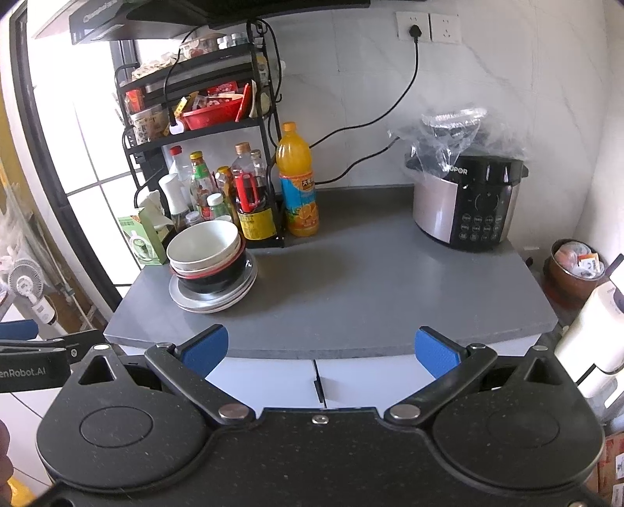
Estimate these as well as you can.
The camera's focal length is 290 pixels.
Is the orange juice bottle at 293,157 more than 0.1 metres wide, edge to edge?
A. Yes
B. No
B
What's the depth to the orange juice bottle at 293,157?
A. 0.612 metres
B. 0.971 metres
A
